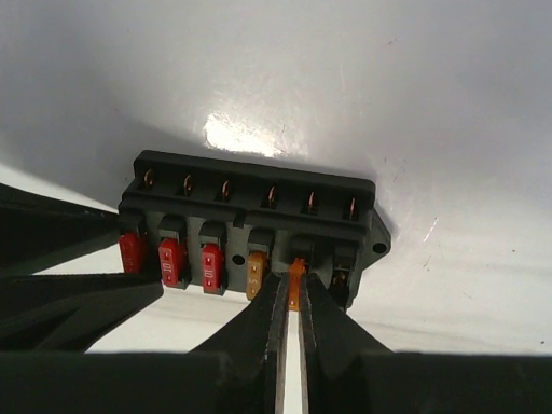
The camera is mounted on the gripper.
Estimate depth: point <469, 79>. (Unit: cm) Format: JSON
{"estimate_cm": 12.9}

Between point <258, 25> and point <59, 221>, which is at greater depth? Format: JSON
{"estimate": "point <59, 221>"}

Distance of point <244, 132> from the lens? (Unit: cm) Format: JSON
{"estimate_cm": 15.7}

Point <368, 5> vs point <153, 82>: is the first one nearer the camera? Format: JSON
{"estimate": true}

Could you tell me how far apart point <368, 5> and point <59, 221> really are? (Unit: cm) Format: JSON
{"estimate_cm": 12.7}

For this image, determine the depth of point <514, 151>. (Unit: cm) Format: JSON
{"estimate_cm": 13.9}

